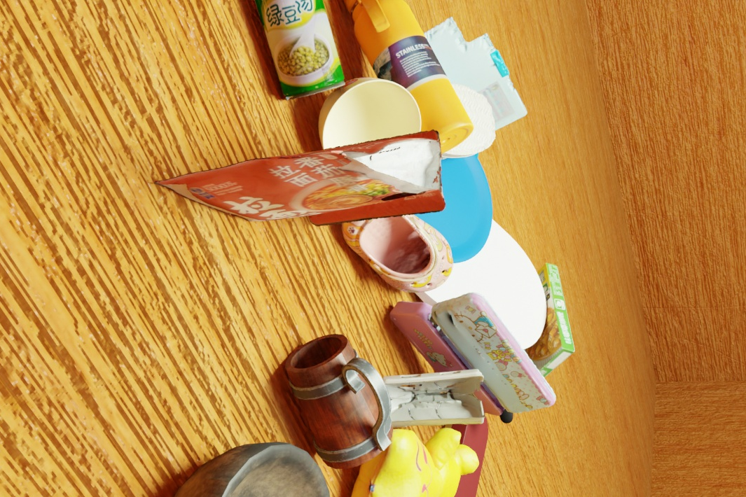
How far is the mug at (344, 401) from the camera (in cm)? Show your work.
Edge pixels: (315, 339), (368, 460)
True size ≈ 13.0 cm
Size in pixels = √((368 − 315)² + (460 − 339)²) = 132 px
Focal length ≈ 640 px
Depth = focal length × true size / size in pixels = 640 × 13.0 / 132 = 63.0 cm
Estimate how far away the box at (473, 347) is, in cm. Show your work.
Edge pixels: (401, 302), (507, 422)
True size ≈ 20.8 cm
Size in pixels = √((507 − 401)² + (422 − 302)²) = 160 px
Depth = focal length × true size / size in pixels = 640 × 20.8 / 160 = 83.2 cm
